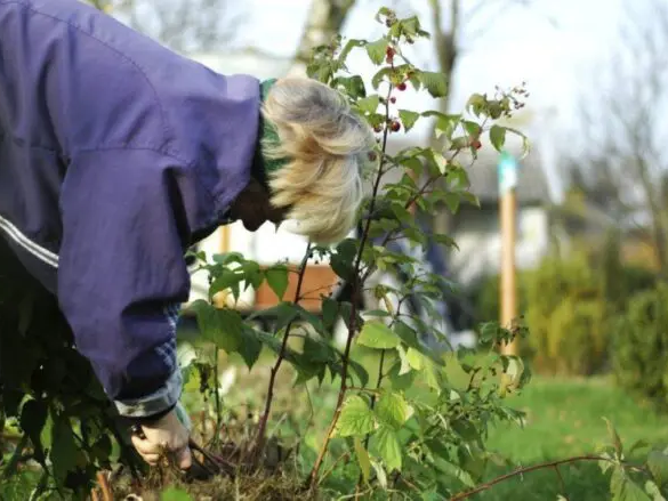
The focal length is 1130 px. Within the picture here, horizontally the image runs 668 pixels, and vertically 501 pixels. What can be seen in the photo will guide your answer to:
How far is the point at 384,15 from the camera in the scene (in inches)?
109

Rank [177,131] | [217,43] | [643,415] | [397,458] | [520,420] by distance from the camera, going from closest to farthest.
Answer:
[177,131]
[397,458]
[520,420]
[643,415]
[217,43]

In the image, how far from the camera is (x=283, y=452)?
128 inches

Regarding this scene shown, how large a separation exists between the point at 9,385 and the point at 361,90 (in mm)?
1142

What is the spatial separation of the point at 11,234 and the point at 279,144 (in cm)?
55

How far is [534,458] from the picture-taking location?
17.1ft

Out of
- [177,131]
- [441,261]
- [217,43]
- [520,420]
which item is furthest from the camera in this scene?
[217,43]

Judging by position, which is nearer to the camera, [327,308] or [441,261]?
[327,308]

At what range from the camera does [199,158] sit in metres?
2.10

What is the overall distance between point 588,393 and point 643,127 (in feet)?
99.5

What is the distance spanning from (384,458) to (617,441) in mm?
598

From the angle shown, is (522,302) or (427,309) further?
(522,302)

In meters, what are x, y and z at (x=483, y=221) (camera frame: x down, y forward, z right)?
(-0.93, 36.74, 4.88)

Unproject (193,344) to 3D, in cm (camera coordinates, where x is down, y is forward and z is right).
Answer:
(28, 335, -42)

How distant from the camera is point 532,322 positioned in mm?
12315

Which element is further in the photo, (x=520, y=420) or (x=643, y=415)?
(x=643, y=415)

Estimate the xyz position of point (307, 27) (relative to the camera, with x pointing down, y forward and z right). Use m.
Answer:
(-1.91, 9.65, -0.22)

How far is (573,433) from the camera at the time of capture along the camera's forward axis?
648cm

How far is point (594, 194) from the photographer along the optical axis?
4354 cm

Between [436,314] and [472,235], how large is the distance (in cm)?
3325

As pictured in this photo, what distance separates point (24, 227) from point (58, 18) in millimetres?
409

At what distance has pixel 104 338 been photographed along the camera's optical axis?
81.9 inches

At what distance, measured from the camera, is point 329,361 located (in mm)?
2924
